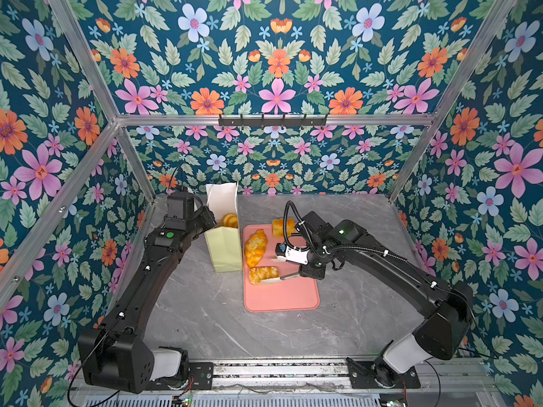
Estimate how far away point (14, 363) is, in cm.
59.3
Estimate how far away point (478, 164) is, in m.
0.785
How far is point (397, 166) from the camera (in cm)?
113.7
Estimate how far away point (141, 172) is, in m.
1.148
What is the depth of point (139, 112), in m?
0.943
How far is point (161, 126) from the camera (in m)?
0.995
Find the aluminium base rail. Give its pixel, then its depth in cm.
(464, 386), 74.4 cm
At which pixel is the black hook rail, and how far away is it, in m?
(242, 121), 0.934 m
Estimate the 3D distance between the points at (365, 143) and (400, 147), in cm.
15.2
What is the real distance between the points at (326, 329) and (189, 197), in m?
0.624
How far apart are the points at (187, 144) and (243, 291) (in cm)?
63.9
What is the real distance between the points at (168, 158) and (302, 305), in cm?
81.9
